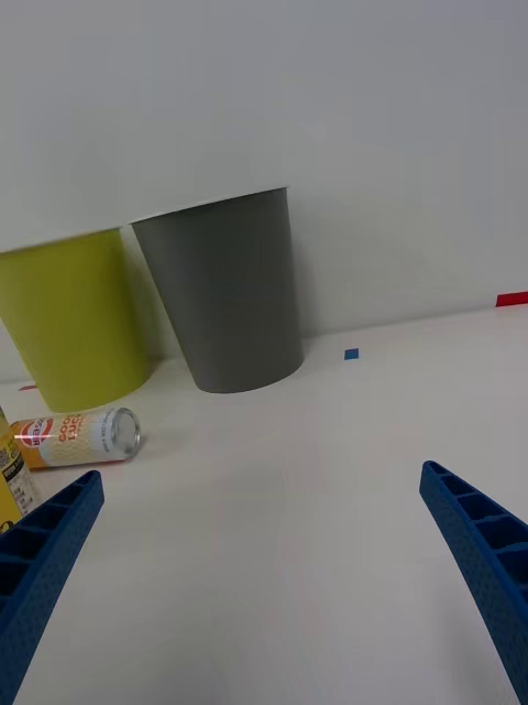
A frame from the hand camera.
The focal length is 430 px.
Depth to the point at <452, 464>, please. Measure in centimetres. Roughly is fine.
It's roughly 33 cm from the lens.
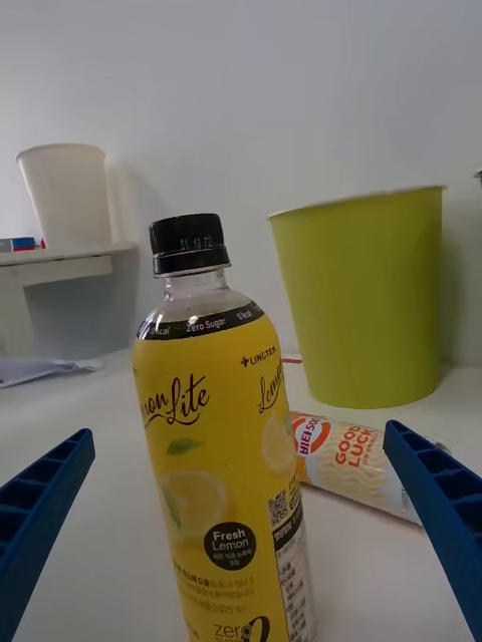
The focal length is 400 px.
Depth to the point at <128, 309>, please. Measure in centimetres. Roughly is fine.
It's roughly 111 cm from the lens.
